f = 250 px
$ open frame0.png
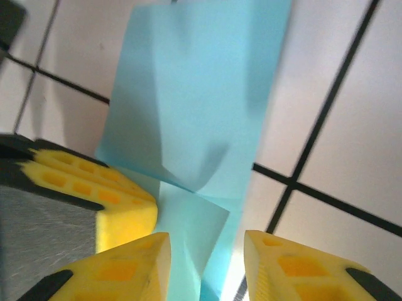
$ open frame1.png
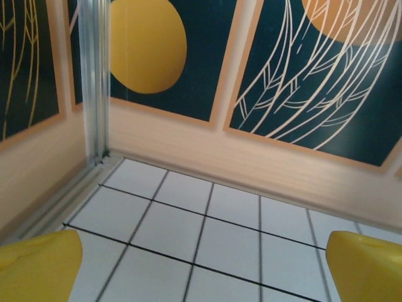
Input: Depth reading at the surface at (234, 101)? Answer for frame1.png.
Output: 47.6 centimetres
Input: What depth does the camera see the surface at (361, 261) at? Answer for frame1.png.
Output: 7.6 centimetres
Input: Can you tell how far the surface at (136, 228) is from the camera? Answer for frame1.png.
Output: 39.1 centimetres
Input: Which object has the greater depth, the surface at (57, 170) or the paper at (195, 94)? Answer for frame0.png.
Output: the paper at (195, 94)
